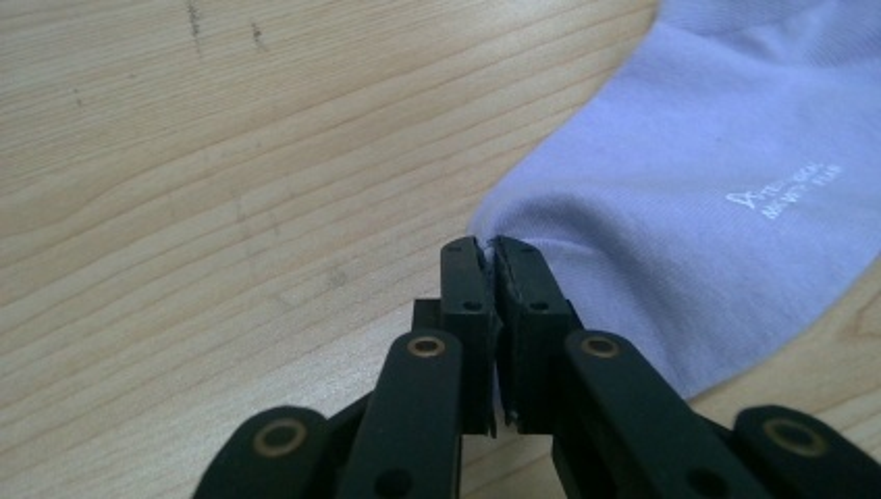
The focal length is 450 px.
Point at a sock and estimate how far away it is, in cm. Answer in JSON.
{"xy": [692, 202], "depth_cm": 10.7}
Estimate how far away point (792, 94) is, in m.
0.13
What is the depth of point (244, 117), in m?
0.15
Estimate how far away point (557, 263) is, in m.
0.11
